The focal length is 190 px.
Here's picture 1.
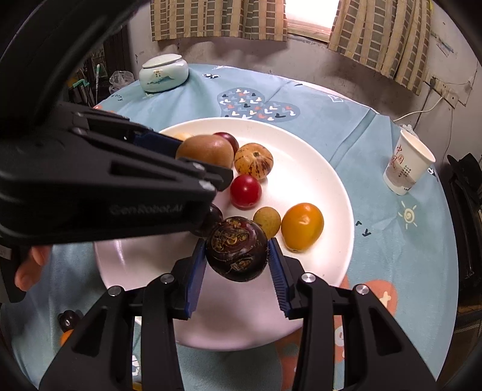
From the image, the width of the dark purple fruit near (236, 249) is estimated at 4.0 centimetres.
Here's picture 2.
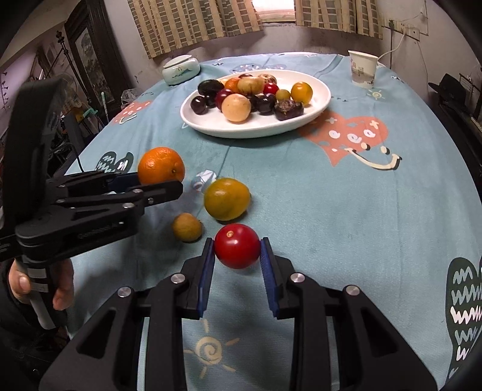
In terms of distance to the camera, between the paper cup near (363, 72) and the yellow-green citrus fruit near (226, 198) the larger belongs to the paper cup.
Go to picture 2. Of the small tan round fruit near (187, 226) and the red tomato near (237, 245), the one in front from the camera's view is the red tomato.
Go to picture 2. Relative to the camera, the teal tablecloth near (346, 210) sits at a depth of 15.2 centimetres.
